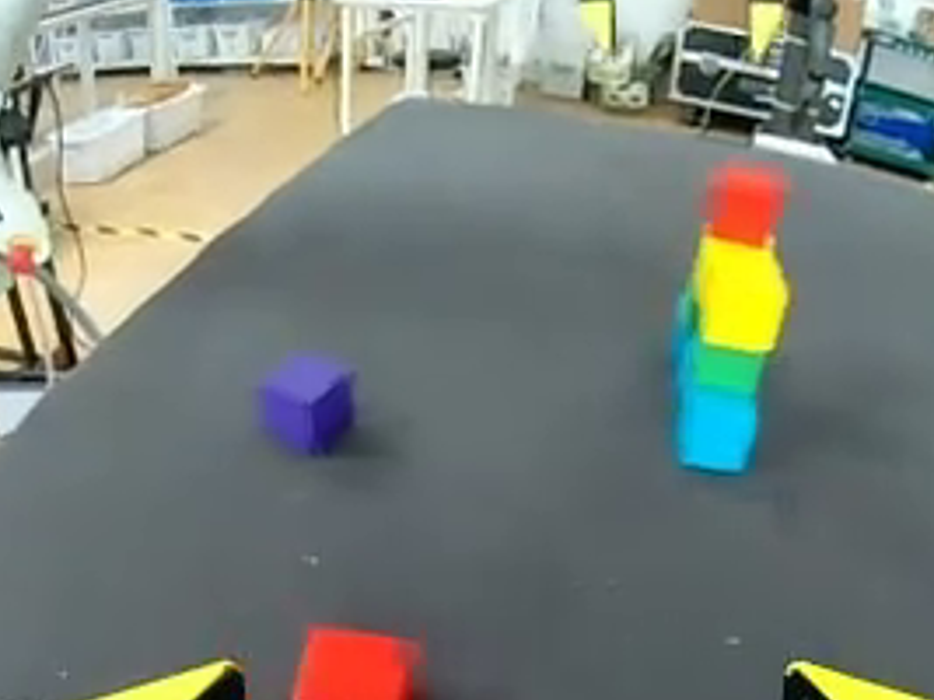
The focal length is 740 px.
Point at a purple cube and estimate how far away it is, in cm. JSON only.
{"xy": [313, 390], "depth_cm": 31.1}
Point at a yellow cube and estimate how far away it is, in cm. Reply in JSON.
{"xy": [739, 281], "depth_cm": 30.8}
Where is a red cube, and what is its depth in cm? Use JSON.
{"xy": [351, 687], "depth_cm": 20.0}
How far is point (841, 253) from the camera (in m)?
0.575
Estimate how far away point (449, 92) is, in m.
3.285
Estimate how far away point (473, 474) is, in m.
0.324
